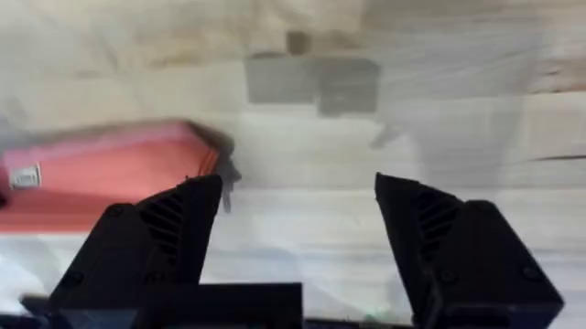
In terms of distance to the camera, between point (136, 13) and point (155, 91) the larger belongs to point (155, 91).
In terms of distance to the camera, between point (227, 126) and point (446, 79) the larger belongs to point (227, 126).
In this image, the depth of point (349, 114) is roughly 10.8 in.
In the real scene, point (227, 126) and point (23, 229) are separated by 7.9 in, point to point.
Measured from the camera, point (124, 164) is 11.1 in away.
